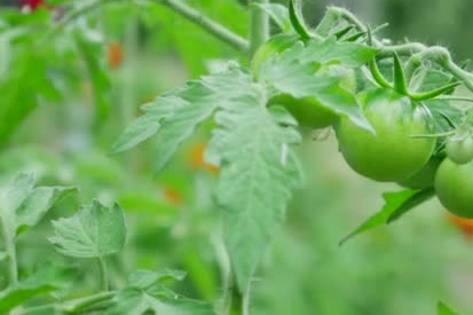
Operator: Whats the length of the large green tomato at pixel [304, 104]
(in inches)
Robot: 2.1
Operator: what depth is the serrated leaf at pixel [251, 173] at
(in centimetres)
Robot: 63.0
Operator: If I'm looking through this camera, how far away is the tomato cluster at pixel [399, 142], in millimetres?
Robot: 714
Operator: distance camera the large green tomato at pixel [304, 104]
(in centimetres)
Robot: 71.6
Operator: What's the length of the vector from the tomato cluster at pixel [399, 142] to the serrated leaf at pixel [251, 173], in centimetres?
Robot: 10.8
